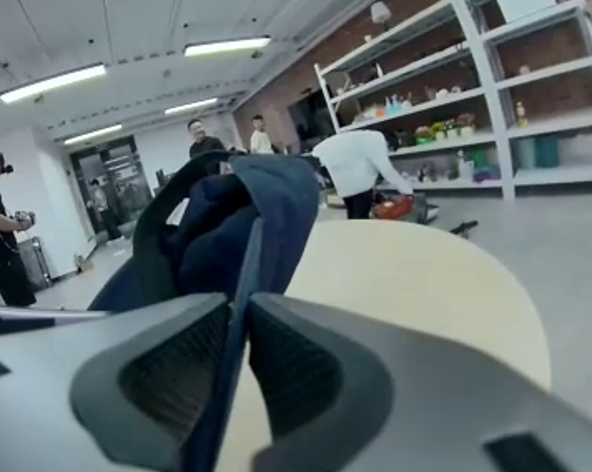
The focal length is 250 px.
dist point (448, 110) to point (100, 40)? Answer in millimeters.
4006
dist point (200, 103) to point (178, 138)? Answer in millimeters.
840
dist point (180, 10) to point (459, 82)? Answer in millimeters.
3118
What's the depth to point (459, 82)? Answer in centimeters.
214.6
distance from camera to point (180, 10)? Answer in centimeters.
180.4
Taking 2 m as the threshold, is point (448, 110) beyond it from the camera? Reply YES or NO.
YES
